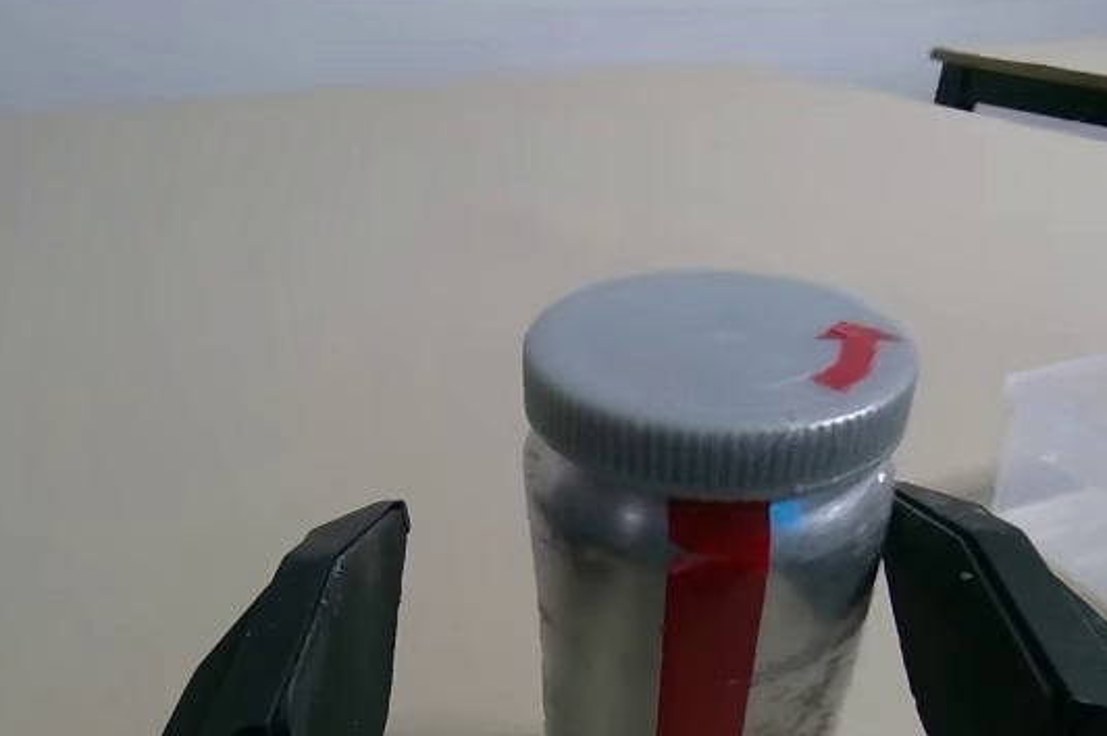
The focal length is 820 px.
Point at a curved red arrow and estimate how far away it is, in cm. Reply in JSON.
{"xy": [860, 339], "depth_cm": 9.9}
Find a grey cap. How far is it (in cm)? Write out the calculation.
Pixel: (685, 383)
Edges: (525, 385), (914, 385)
Span in the image = 914 - 525 = 389 px
Actual span: about 4.4 cm
Depth = focal length * actual span / span in the image = 820 * 4.4 / 389 = 9.3 cm
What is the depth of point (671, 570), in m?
0.092
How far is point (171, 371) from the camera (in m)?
0.332
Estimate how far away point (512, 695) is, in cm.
20.2
